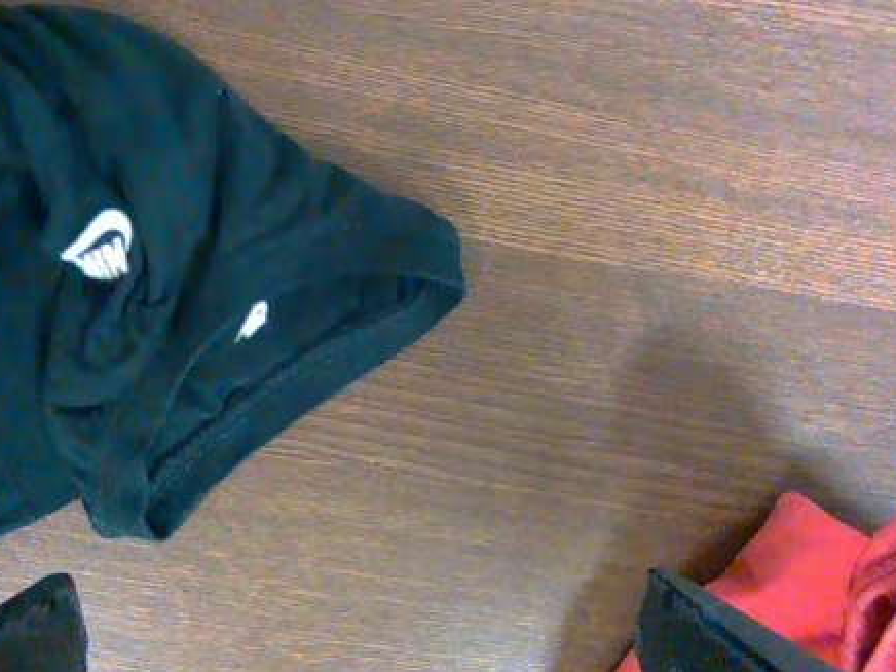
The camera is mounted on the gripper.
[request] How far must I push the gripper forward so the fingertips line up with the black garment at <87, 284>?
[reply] 17.9 cm.
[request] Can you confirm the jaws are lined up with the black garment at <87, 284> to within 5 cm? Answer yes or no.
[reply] No.
